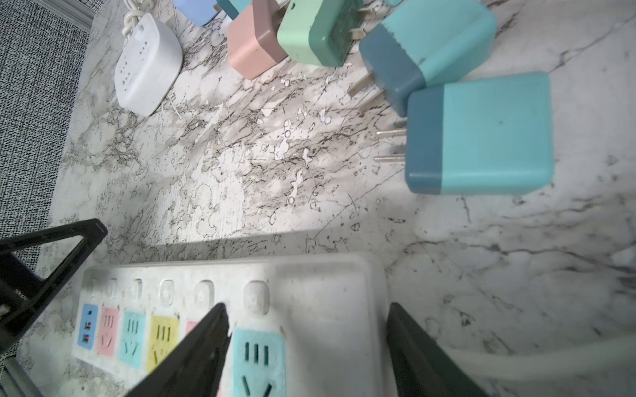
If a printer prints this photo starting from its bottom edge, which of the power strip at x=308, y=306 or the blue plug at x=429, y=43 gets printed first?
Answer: The power strip.
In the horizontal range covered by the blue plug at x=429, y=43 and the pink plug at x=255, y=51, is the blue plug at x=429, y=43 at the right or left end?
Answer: Right.
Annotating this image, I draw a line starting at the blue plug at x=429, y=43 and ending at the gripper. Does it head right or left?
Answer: Left.
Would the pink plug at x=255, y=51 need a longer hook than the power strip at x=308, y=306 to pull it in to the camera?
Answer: Yes.
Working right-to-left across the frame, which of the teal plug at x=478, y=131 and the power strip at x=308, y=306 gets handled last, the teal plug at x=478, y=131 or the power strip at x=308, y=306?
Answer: The power strip.
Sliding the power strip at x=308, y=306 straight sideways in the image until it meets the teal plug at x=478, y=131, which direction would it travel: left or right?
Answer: Right.
